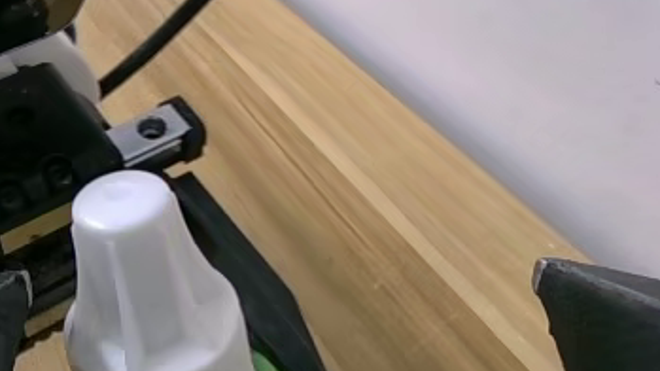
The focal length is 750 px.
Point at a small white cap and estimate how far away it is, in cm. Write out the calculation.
Pixel: (154, 335)
Endpoints: (66, 337), (236, 302)
Apparent size = sqrt((236 - 66)^2 + (337 - 302)^2) = 174 px
True size: about 2.3 cm
Distance from the camera = focal length * true size / apparent size = 750 * 2.3 / 174 = 9.9 cm
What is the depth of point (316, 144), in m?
0.39
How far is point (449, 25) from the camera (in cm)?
37.8
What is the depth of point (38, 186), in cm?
13.4
